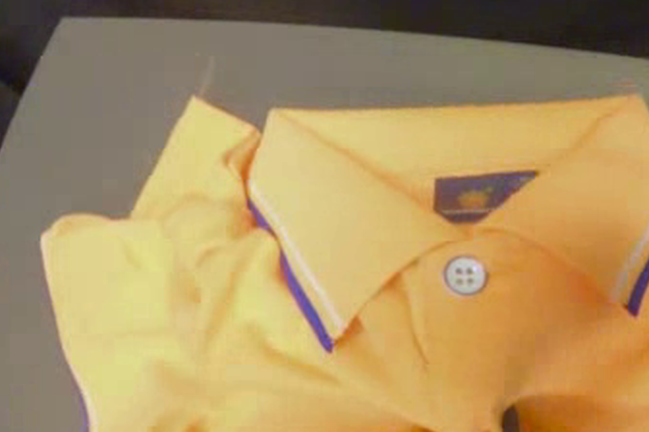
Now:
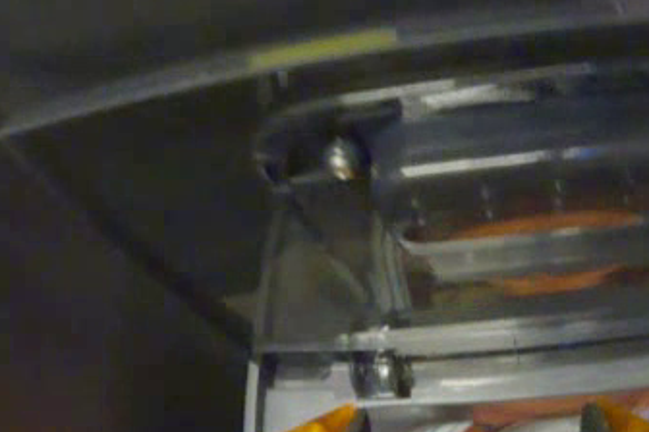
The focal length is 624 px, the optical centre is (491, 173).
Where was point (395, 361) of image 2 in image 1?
out of view
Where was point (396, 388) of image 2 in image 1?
out of view
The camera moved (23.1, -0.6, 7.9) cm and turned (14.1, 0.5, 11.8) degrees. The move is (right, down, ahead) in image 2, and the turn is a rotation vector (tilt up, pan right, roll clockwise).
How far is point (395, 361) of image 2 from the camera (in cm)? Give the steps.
In image 1: out of view, so can't triangulate
Depth ≈ 30.0 cm
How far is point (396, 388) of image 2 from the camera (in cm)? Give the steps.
In image 1: out of view, so can't triangulate
Depth ≈ 29.5 cm
